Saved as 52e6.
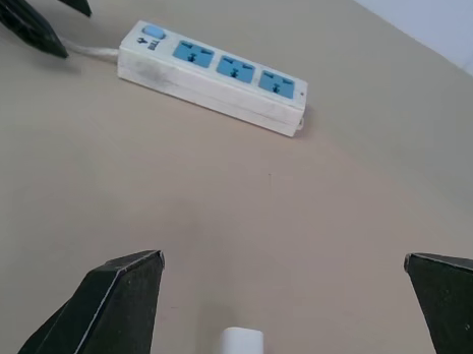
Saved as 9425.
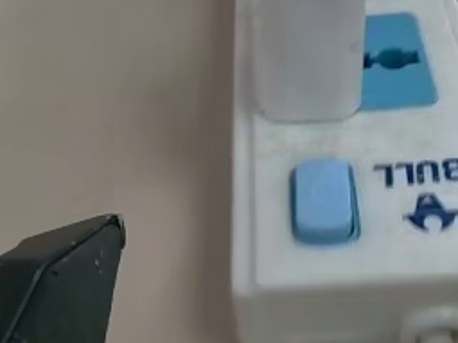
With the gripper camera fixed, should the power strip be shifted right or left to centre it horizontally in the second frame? left
